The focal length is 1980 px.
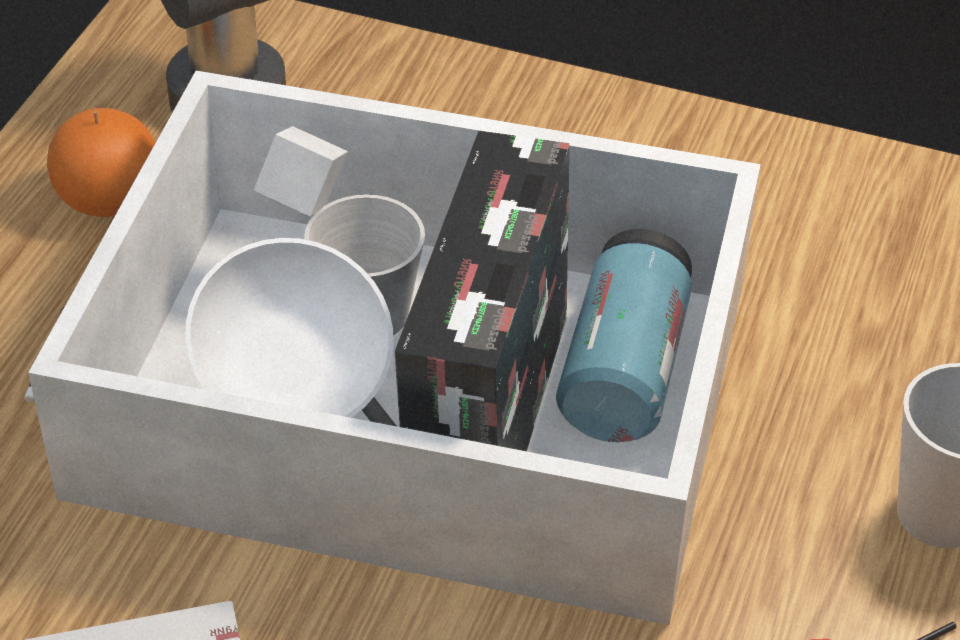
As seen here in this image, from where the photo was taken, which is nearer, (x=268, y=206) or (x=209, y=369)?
(x=209, y=369)

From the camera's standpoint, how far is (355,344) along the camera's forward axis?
4.201ft

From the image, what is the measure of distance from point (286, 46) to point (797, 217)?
44.2 centimetres

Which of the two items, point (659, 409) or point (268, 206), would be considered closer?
point (659, 409)

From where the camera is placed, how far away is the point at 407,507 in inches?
46.81

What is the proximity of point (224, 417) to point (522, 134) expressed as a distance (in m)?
0.312

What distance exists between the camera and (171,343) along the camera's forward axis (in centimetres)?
136.6

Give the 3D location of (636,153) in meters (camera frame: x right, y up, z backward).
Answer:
(0.106, 0.112, -1.334)

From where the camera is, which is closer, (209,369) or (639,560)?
(639,560)

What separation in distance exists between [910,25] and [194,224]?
194.4cm

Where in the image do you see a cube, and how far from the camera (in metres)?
(300, 171), 1.317 metres

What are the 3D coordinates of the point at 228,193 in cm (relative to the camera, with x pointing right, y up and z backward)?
(-18.5, 9.3, -145.0)

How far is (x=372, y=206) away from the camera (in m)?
1.366

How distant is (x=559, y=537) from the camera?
117.4 cm

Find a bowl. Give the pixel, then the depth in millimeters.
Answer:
(291, 328), 1285 millimeters

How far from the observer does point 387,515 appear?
1199 millimetres

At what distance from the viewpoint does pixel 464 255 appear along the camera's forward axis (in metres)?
1.199

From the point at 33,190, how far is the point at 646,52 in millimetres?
1698

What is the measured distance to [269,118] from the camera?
1.388 m
